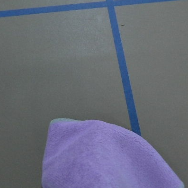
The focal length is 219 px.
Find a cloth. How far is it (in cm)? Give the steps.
Position in the image: (106, 162)
Edge pixels: (43, 157), (162, 157)
Apparent size = 162 - 43 = 119 px
True size ≈ 12.3 cm
Depth = focal length * true size / apparent size = 219 * 12.3 / 119 = 22.6 cm
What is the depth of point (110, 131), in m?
0.230
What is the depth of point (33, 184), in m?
0.244
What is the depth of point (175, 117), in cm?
27.4
